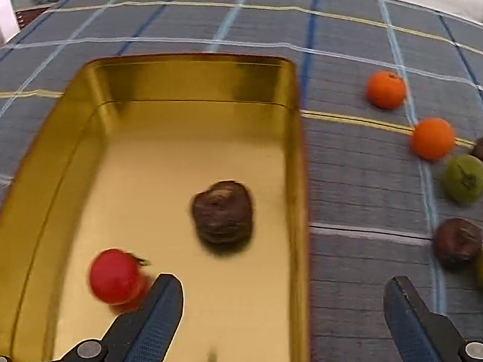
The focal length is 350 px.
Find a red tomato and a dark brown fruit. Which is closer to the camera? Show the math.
Red tomato: pixel (116, 278), depth ≈ 16.2 cm
Dark brown fruit: pixel (222, 209), depth ≈ 19.6 cm
Depths: 16.2 < 19.6
Closer: red tomato
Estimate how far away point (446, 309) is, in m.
0.190
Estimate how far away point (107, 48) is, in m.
0.339
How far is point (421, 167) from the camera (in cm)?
26.1
